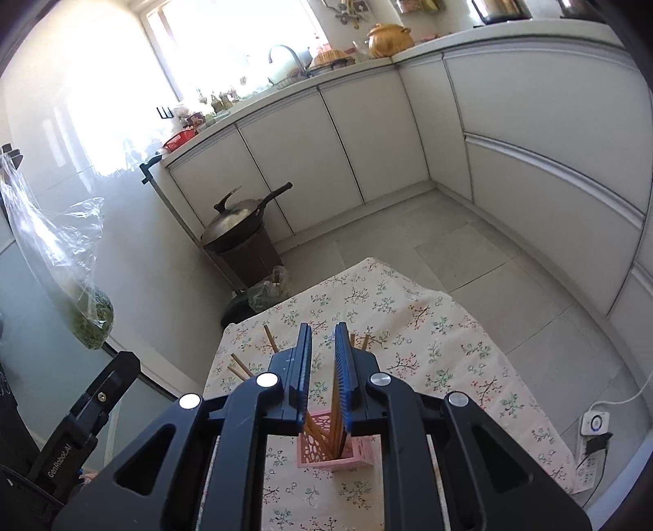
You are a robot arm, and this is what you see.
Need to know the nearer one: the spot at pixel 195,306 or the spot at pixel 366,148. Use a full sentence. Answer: Of the two, the spot at pixel 195,306 and the spot at pixel 366,148, the one nearest the camera is the spot at pixel 195,306.
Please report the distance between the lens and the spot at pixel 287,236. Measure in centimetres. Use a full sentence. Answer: From the lens, the spot at pixel 287,236 is about 132.8 centimeters away.
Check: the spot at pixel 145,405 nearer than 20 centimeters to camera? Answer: no
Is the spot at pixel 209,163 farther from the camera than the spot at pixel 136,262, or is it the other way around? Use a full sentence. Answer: Of the spot at pixel 209,163 and the spot at pixel 136,262, the more distant from the viewpoint is the spot at pixel 209,163.
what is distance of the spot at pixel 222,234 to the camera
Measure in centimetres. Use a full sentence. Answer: The estimated depth of the spot at pixel 222,234 from the camera is 90.6 centimeters.
